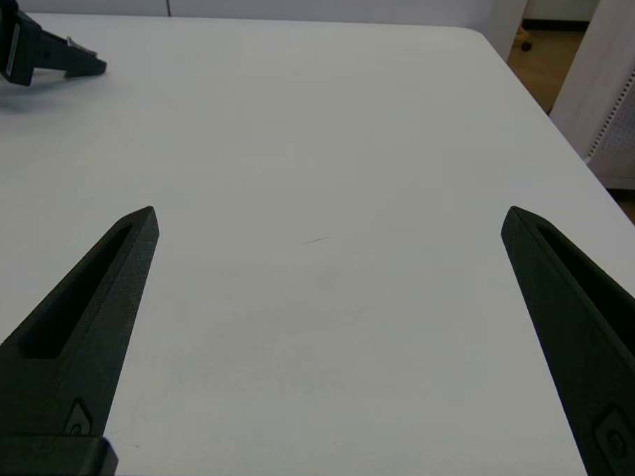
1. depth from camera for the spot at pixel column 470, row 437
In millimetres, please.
248
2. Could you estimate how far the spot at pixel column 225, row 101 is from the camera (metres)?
0.471
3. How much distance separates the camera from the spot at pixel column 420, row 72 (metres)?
0.543
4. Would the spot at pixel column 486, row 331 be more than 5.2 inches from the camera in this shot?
Yes
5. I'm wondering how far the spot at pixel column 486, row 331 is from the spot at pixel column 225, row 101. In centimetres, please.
33.9
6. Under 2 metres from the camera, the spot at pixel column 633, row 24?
Yes
